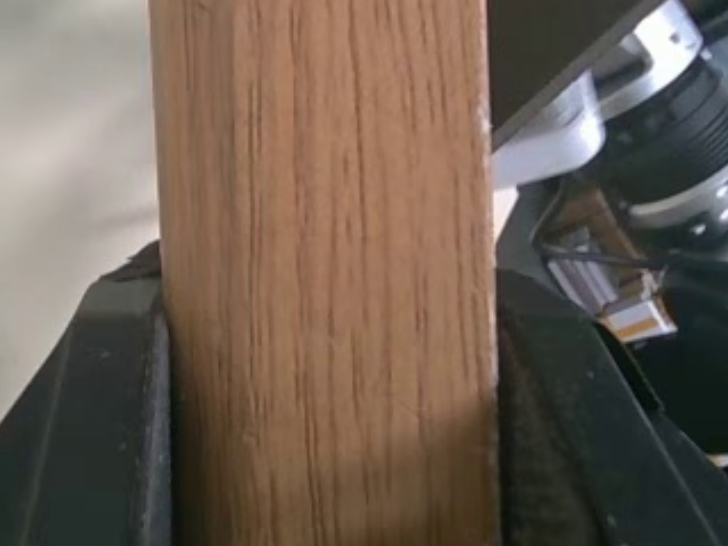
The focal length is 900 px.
[request] I'm trying to figure out if pixel (649, 208) or pixel (303, 28) is closer to the camera. Which?
[reply] Pixel (303, 28)
[request] I'm checking: pixel (490, 285) further than 10 centimetres from the camera?
[reply] Nope
[request] How far does pixel (456, 290) sit from pixel (490, 285)? Use centimeters.
[reply] About 0.3 centimetres
[request] Would pixel (310, 105) be farther from the viewpoint than pixel (685, 303)?
[reply] Nope
[request] What depth would a depth sensor at the camera report for pixel (226, 451)? Use centimeters.
[reply] About 7.4 centimetres
